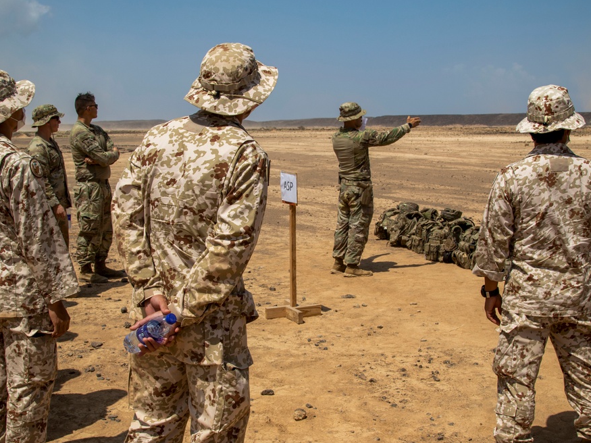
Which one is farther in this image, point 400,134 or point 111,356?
point 400,134

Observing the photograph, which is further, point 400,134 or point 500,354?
point 400,134

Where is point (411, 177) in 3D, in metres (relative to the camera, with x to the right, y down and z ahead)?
(3.72, -1.40, 21.00)

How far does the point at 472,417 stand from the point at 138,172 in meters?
3.27

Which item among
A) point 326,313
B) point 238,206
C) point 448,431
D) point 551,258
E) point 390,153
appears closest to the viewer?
point 238,206

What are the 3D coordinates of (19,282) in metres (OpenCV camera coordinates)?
(-1.42, 0.31, 3.36)

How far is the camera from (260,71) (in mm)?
3069

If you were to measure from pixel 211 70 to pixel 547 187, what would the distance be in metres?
2.02

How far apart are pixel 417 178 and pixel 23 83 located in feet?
58.6

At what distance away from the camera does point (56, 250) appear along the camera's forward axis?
3.44m

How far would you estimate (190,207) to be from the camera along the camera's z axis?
278 centimetres

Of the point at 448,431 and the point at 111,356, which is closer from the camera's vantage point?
the point at 448,431

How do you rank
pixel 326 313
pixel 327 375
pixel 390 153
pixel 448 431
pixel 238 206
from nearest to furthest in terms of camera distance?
1. pixel 238 206
2. pixel 448 431
3. pixel 327 375
4. pixel 326 313
5. pixel 390 153

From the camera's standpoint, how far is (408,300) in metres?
8.00

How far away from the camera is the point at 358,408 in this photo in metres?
5.03

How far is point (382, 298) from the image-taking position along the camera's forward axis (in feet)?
26.7

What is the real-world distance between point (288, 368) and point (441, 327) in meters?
1.95

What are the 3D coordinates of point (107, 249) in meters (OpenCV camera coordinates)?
(-2.55, 0.38, 8.88)

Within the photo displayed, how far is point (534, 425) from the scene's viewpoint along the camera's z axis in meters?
4.73

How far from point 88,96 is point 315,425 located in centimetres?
533

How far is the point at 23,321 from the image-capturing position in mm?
3391

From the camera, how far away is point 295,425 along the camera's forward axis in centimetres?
477

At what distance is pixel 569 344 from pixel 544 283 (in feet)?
1.37
